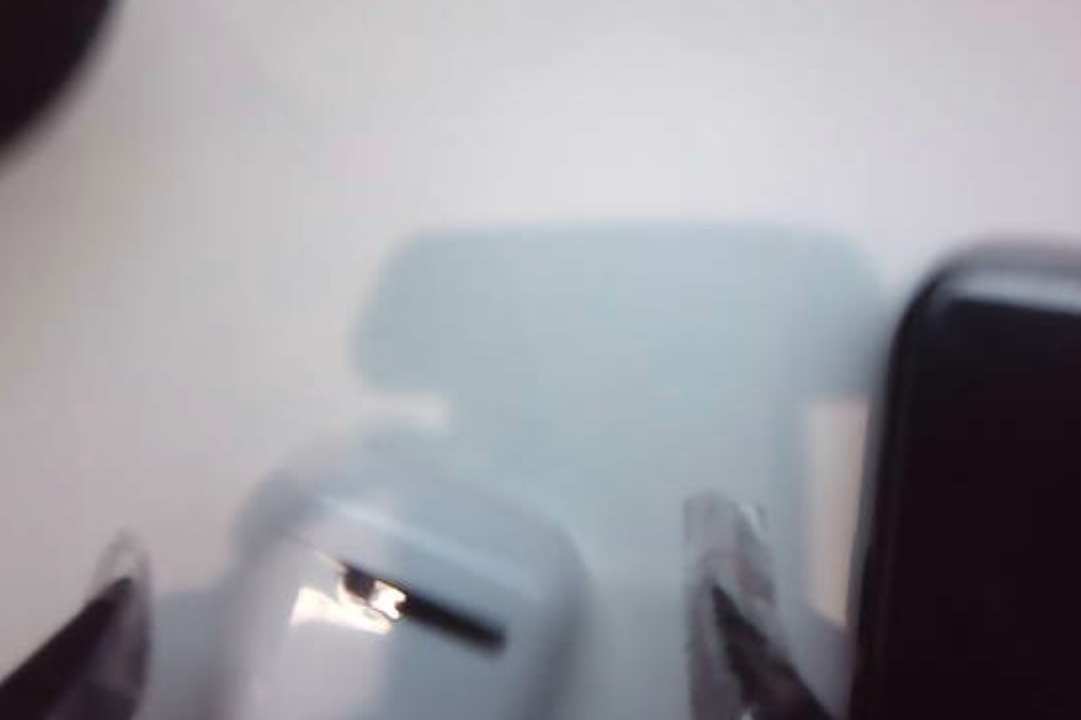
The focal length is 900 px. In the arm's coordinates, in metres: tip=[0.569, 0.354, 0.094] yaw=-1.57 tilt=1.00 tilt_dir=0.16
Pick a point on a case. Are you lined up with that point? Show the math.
Case: at (413, 581)
Spot straight below the gripper: (489, 609)
Error right in the picture ≈ -0.011 m
Error up in the picture ≈ 0.003 m
Picture right, in the arm's axes = (cos(yaw), sin(yaw)) = (cos(-1.57), sin(-1.57)) = (0.001, -1.000)
Picture up, in the arm's axes = (-sin(yaw), cos(yaw)) = (1.000, 0.001)
Move = error right × picture right + error up × picture up = -0.011 × (0.001, -1.000) + 0.003 × (1.000, 0.001) = (0.003, 0.011) m
Target = tip + move = (0.569, 0.354) + (0.003, 0.011) = (0.572, 0.365) m
Length of the move = √(0.003² + 0.011²) = 0.011 m
Lined up (within 0.02 m)? 0.011 < 0.02, so yes
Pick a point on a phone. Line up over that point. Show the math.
Phone: at (1006, 504)
Spot straight below the gripper: (489, 609)
Error right in the picture ≈ 0.067 m
Error up in the picture ≈ 0.014 m
Picture right, in the arm's axes = (cos(yaw), sin(yaw)) = (cos(-1.57), sin(-1.57)) = (0.001, -1.000)
Picture up, in the arm's axes = (-sin(yaw), cos(yaw)) = (1.000, 0.001)
Move = error right × picture right + error up × picture up = 0.067 × (0.001, -1.000) + 0.014 × (1.000, 0.001) = (0.014, -0.067) m
Target = tip + move = (0.569, 0.354) + (0.014, -0.067) = (0.583, 0.287) m
Length of the move = √(0.014² + (-0.067)²) = 0.068 m
Lined up before the move (within 0.02 m)? 0.068 ≥ 0.02, so no
